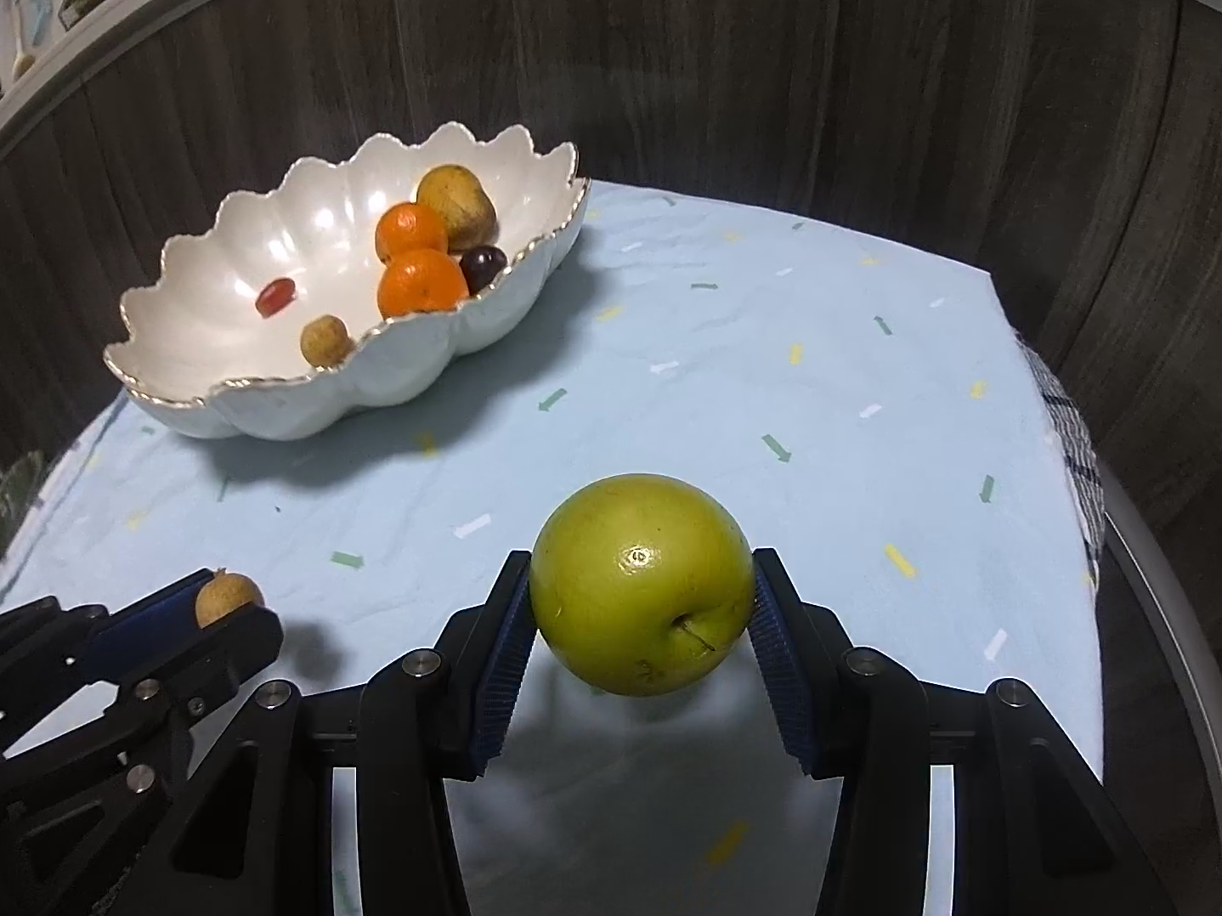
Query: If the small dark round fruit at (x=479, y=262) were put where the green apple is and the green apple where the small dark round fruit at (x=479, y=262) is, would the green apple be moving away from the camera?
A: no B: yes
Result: B
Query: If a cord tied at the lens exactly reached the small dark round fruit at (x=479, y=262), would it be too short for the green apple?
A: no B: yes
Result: A
